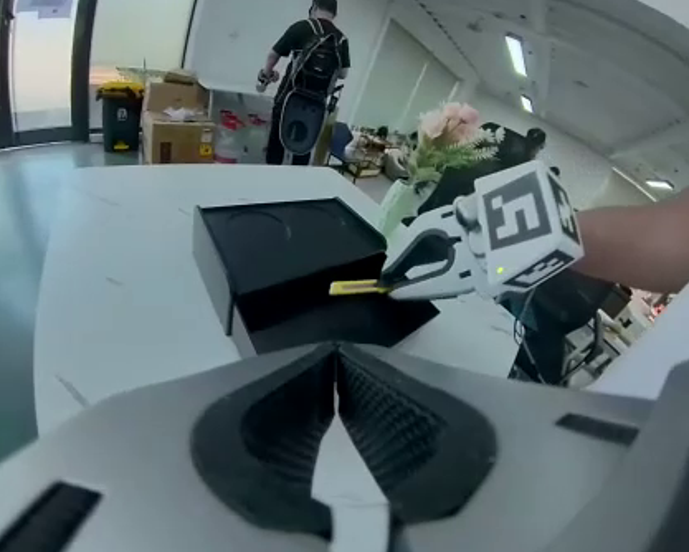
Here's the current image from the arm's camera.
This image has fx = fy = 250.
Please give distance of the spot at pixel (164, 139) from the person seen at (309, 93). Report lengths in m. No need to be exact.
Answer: Around 1.1 m.
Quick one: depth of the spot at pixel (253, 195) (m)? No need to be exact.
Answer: Around 0.5 m.
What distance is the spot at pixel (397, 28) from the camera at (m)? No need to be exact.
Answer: Around 2.5 m.
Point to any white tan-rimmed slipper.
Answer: White tan-rimmed slipper not visible.
